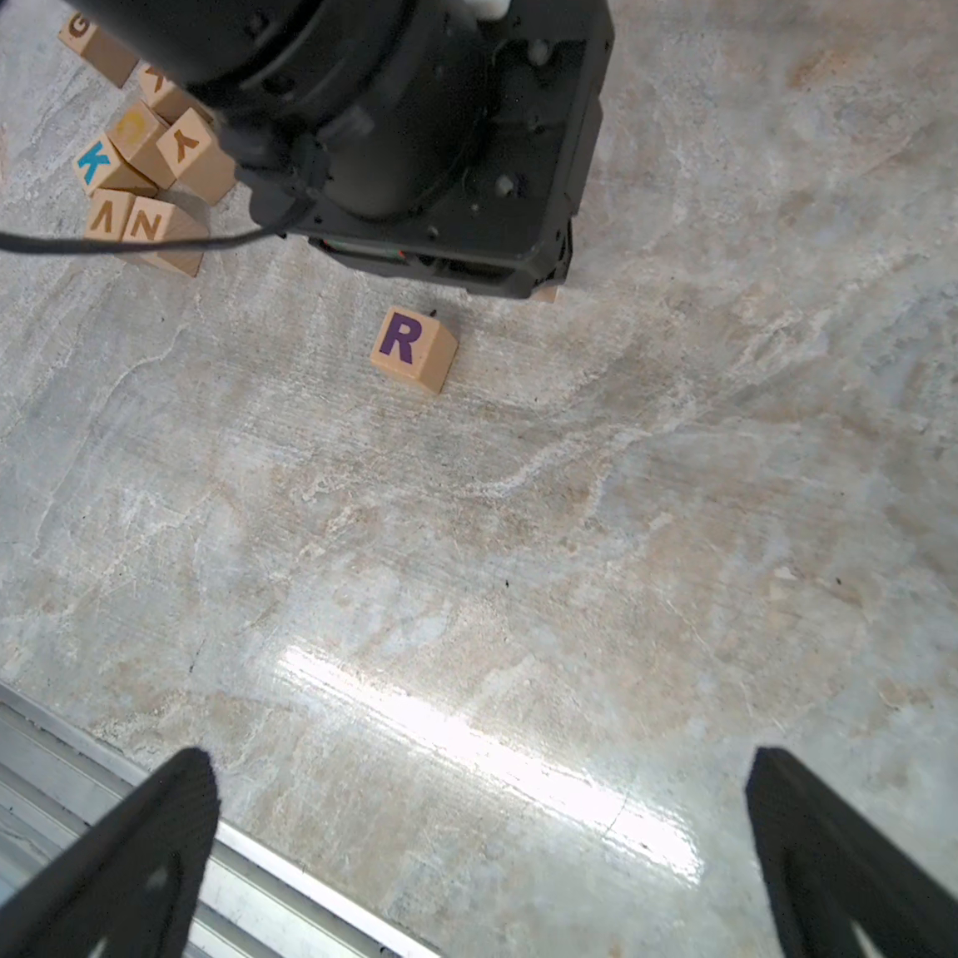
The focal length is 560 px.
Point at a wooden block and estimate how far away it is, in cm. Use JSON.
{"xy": [413, 352], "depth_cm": 26.9}
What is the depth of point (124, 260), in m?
0.362
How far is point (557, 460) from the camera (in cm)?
27.4
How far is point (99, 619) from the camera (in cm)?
33.4
